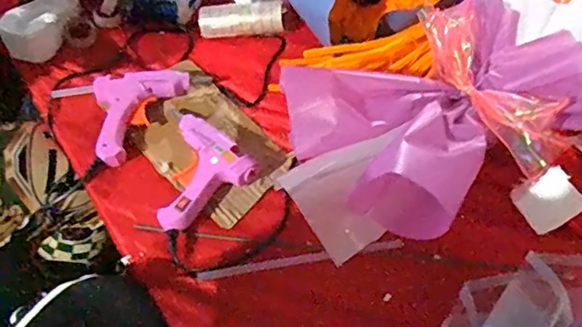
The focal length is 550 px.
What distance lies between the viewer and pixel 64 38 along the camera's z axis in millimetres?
665

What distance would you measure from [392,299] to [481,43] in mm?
248

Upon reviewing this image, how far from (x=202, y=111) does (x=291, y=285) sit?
223 mm

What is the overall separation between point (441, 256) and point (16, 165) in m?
0.46

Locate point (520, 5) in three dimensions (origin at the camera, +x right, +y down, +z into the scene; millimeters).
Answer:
(220, -151, 530)

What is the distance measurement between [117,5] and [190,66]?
122 millimetres

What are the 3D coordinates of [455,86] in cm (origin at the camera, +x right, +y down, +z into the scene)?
(14.6, -6.9, 49.2)

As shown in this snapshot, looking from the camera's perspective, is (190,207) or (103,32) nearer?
(190,207)

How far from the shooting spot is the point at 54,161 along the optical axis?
0.63m

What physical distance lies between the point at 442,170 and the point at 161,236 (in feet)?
0.88

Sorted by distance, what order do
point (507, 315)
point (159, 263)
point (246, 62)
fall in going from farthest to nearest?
1. point (246, 62)
2. point (159, 263)
3. point (507, 315)

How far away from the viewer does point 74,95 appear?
0.61m

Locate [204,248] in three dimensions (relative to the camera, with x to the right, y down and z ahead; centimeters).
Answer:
(-8.1, 7.9, 51.5)

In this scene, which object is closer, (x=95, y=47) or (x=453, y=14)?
(x=453, y=14)

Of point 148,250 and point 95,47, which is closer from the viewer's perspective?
point 148,250

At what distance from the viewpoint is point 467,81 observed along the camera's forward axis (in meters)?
0.49

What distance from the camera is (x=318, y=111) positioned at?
48.9 cm

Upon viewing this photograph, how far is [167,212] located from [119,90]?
0.529 feet

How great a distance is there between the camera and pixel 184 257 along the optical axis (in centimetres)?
50.8

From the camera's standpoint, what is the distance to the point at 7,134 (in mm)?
617

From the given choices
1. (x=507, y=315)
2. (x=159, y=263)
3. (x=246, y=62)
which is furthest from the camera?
(x=246, y=62)

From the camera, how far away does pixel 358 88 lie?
498 millimetres

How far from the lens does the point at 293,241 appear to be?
1.694 feet
